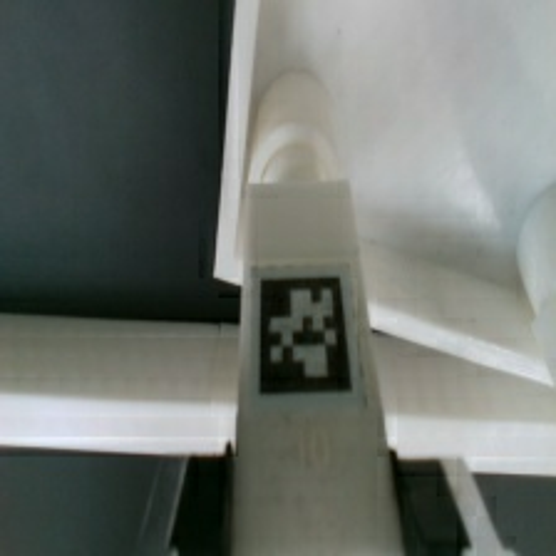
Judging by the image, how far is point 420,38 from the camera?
0.465 ft

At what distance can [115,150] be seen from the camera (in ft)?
0.534

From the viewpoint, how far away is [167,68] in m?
0.150

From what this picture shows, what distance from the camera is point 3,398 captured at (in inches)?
6.99

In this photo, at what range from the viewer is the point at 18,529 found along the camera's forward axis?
259mm

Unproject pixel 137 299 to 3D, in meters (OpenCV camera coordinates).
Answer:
(-0.070, 0.007, 0.190)

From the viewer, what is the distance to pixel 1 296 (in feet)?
0.627

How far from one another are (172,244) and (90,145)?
4.0 centimetres

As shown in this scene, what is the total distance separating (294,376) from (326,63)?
8.9 cm

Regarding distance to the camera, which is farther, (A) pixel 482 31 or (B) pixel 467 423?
(B) pixel 467 423

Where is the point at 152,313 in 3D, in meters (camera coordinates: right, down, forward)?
(-0.064, 0.011, 0.193)

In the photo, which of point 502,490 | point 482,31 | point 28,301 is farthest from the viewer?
point 502,490

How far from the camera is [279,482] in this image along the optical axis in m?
0.068

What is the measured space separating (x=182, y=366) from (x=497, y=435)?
145mm

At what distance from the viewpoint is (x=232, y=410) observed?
0.176m

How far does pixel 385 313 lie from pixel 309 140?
52 mm

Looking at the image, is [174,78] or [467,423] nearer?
[174,78]

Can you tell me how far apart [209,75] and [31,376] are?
11.6cm

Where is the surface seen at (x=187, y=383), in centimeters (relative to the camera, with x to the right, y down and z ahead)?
(-4.3, 2.8, 18.0)

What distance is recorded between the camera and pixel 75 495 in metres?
0.243

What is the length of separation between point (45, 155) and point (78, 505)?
0.461 ft

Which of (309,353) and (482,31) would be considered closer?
(309,353)

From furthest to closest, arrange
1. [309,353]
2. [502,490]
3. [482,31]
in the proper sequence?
1. [502,490]
2. [482,31]
3. [309,353]
